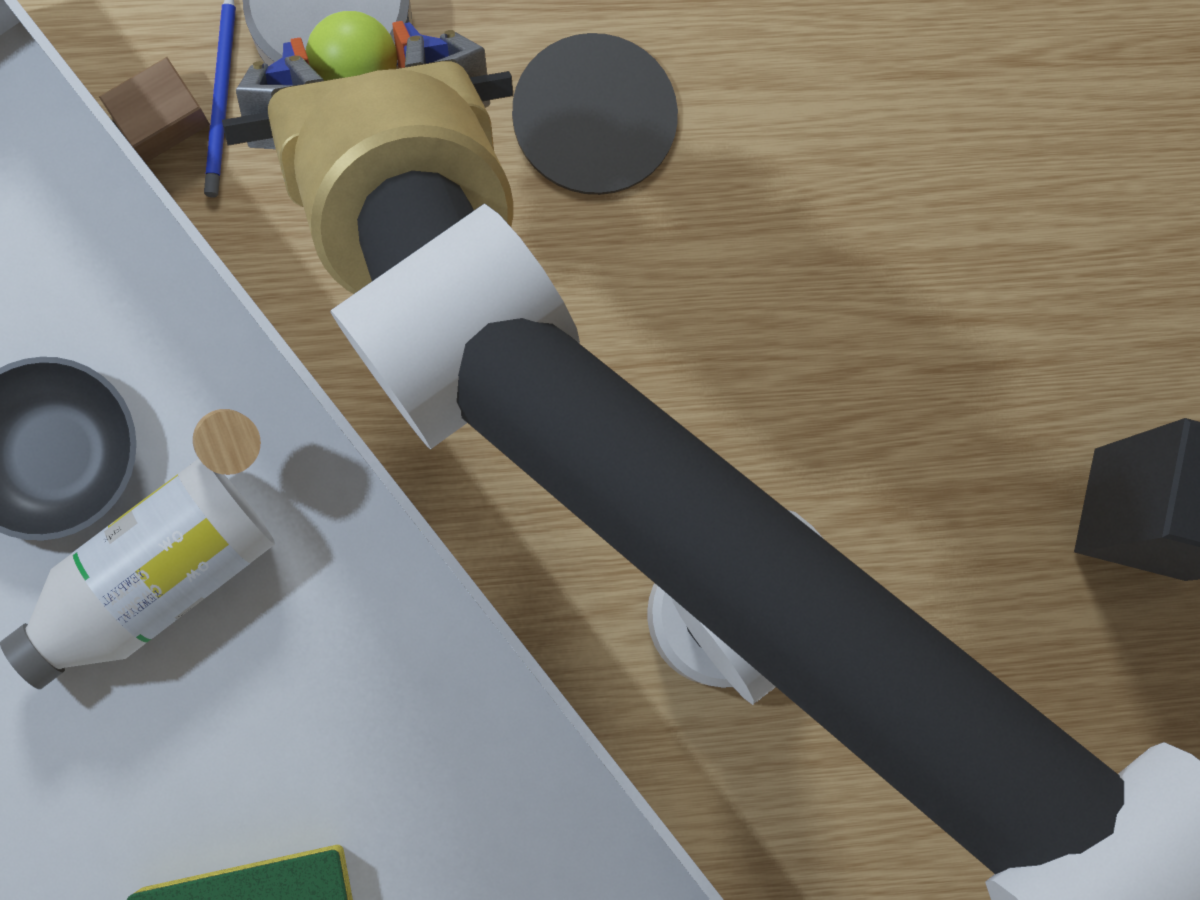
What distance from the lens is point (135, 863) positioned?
721mm

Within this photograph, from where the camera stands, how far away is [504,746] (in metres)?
0.74

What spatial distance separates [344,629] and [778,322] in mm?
277

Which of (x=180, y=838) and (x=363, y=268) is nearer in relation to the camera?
(x=363, y=268)

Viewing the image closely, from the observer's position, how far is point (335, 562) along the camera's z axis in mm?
746

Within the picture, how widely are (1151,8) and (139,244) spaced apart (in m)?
0.57

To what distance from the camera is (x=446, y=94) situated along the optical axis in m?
0.55

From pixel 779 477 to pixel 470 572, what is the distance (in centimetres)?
16.8

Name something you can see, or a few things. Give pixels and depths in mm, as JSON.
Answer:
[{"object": "pen", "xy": [220, 99], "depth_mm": 771}, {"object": "cylinder", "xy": [226, 441], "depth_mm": 680}]

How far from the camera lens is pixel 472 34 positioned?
2.597ft

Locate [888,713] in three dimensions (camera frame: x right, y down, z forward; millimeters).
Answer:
(78, 71, 398)

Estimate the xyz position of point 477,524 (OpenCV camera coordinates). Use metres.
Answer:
(-0.063, 0.038, 0.757)

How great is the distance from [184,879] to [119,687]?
0.326 feet

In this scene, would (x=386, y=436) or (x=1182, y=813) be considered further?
(x=386, y=436)

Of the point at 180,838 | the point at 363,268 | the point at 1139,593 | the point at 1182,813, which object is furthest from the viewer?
the point at 1139,593

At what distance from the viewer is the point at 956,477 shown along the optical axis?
776 millimetres

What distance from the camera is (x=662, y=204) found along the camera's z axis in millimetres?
786

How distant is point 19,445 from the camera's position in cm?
74.0
